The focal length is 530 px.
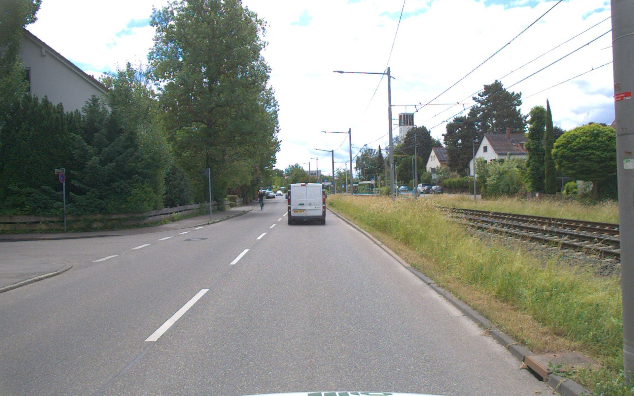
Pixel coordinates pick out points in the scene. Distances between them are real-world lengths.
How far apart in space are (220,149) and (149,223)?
1717 centimetres

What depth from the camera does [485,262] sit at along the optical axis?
8.85m

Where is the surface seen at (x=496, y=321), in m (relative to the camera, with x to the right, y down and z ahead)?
(1.98, 1.37, 6.04)

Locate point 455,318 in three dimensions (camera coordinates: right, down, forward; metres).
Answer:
(1.63, 1.45, 6.54)

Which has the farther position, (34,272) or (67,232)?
(67,232)

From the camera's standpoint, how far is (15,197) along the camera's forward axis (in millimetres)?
25138

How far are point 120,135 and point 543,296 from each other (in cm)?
2549

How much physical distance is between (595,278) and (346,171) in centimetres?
7089

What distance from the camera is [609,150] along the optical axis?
128 feet

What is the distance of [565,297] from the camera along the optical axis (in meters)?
6.68

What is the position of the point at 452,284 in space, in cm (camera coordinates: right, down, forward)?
(207, 136, 848)

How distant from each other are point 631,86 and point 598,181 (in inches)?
1718

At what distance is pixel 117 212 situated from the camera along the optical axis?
2581 centimetres

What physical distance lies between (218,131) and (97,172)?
1803cm

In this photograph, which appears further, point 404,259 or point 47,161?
point 47,161

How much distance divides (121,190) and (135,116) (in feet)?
18.2

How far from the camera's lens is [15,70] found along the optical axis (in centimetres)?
2737

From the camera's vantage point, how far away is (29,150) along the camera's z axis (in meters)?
25.0

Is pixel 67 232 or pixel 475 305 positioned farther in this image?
pixel 67 232

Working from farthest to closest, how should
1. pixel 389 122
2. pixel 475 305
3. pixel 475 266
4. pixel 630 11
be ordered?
pixel 389 122 > pixel 475 266 > pixel 475 305 > pixel 630 11

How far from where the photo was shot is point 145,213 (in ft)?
88.4

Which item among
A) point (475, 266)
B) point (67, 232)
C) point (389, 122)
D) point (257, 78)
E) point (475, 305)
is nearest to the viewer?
point (475, 305)

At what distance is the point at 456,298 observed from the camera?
760 cm
